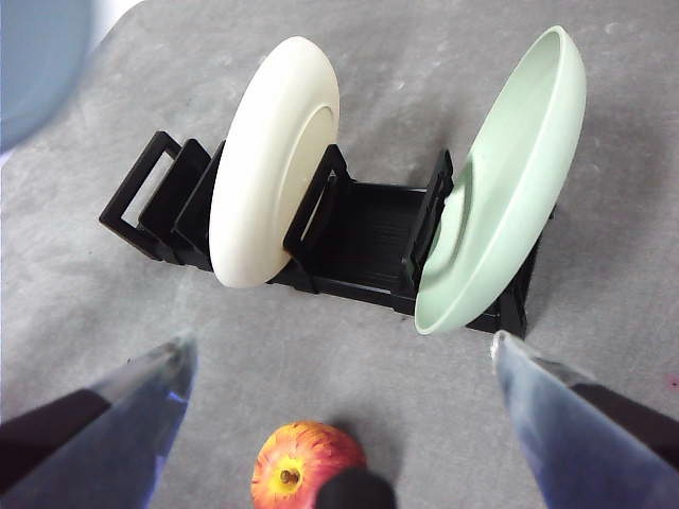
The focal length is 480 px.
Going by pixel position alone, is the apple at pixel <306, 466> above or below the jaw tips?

In the 2D image, the apple at pixel <306, 466> is below the jaw tips.

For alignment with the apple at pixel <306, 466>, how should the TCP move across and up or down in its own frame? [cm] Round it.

Shift 3 centimetres to the left and 16 centimetres down.

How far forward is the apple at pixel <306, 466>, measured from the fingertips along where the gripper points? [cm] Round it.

Around 11 centimetres to go.

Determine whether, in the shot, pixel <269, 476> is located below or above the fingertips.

Pixel <269, 476> appears below the fingertips in the shot.

